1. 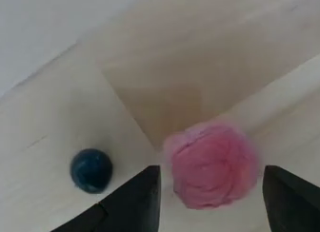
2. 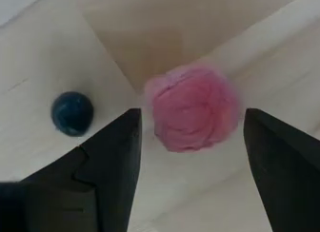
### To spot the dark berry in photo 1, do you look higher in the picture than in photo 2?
No.

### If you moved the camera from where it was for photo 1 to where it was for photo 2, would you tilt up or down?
Down.

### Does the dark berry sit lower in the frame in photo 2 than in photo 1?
No.

